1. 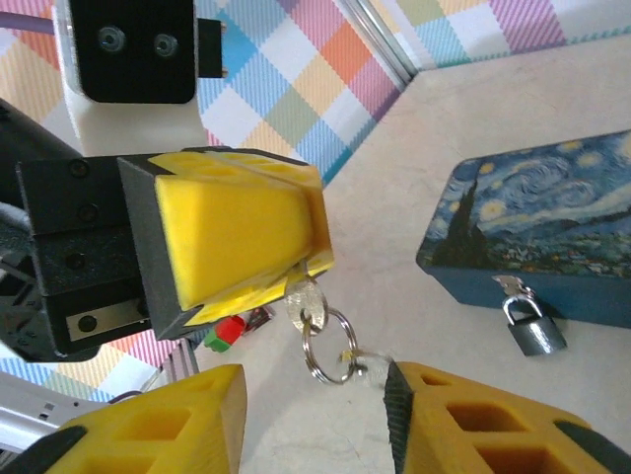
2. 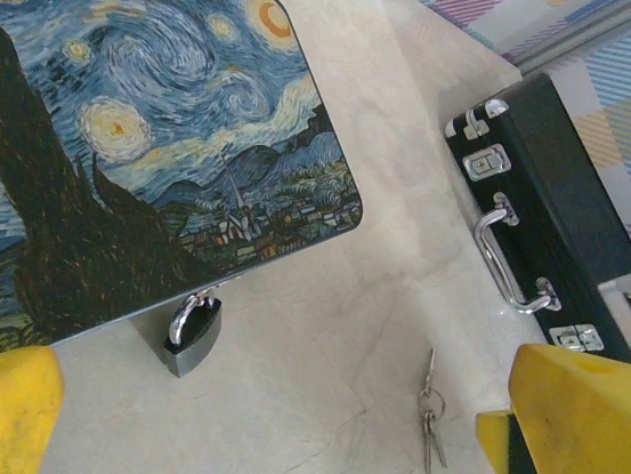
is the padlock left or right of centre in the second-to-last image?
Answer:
right
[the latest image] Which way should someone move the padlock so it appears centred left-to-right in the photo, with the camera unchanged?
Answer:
right
